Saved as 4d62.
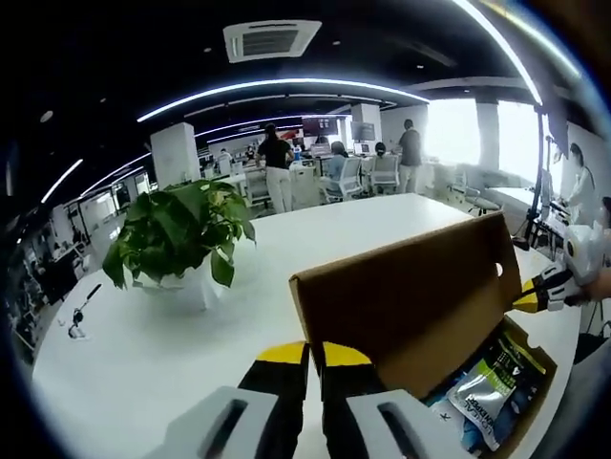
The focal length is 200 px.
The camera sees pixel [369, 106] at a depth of 4.56 m.
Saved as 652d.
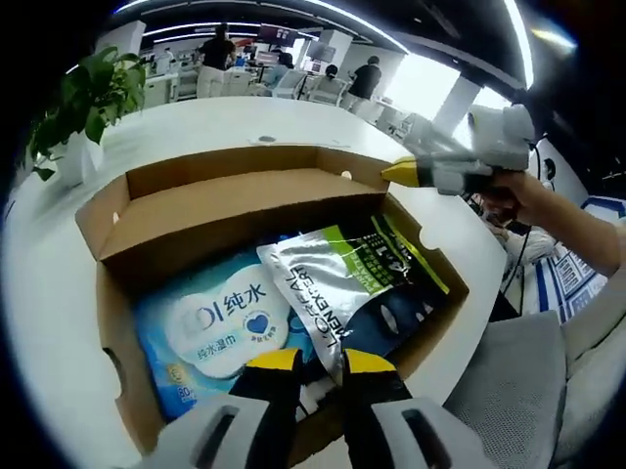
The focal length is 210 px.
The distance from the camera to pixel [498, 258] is 0.49 m.
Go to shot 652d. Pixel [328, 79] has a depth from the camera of 2.13 m.
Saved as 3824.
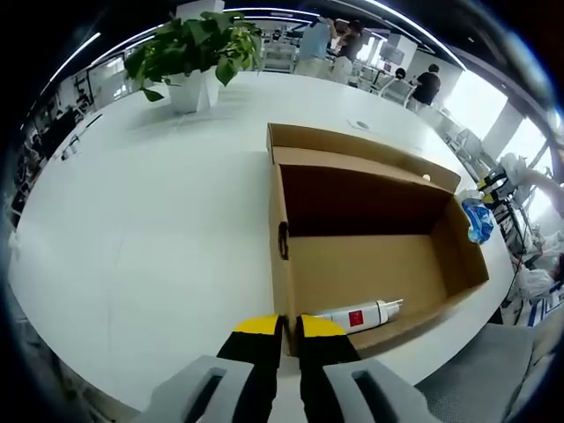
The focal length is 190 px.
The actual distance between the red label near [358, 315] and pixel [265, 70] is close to 3.20 m.
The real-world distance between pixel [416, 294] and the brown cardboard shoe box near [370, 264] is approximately 0.09 m.
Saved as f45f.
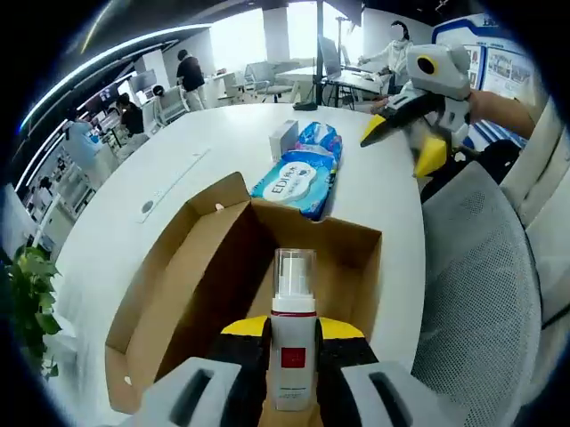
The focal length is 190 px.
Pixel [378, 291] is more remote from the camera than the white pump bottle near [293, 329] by 0.13 m.
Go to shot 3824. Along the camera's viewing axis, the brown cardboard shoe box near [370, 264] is 0.22 m out.
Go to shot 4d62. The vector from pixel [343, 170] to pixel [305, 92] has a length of 3.06 m.
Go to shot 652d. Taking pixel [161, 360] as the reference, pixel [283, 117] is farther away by 0.47 m.
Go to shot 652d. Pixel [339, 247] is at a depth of 0.18 m.
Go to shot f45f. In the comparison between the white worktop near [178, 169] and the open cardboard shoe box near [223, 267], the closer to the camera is the open cardboard shoe box.
